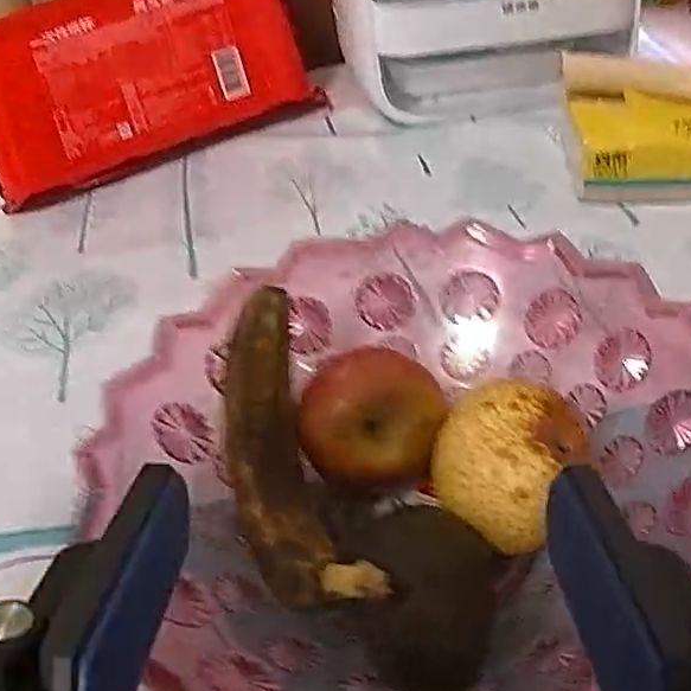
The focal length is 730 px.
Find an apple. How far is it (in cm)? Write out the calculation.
Location: (373, 410)
Opposite edges: (346, 485), (393, 350)
Apparent size = sqrt((393 - 346)^2 + (485 - 350)^2) = 143 px
Real size ≈ 6.1 cm
Depth = focal length * real size / apparent size = 730 * 6.1 / 143 = 31.1 cm
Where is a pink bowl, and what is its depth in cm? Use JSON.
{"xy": [268, 683], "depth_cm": 22.3}
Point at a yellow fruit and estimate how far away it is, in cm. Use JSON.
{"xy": [505, 442], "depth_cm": 26.8}
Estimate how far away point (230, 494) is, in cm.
31.0
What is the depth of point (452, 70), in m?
0.583
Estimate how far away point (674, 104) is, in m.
0.477
